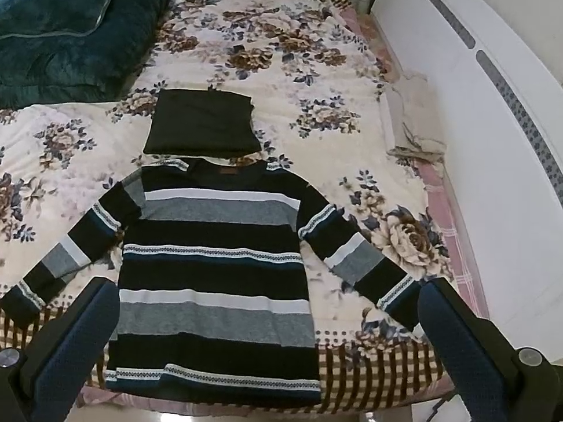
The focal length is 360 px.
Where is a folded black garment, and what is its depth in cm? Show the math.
Pixel: (204, 127)
Endpoints: (152, 120), (251, 125)
Apparent size = sqrt((251 - 152)**2 + (125 - 120)**2) = 99 px
Physical size ~ 30.1 cm
Depth = focal length * physical size / apparent size = 360 * 30.1 / 99 = 109.5 cm
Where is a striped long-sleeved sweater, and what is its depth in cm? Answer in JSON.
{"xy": [213, 270], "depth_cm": 78.3}
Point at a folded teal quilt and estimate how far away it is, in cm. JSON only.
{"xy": [57, 39], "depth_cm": 105.6}
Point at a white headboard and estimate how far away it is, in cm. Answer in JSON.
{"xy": [515, 156], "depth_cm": 77.9}
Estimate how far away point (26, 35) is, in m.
1.061
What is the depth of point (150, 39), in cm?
126.7
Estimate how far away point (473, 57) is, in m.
0.979
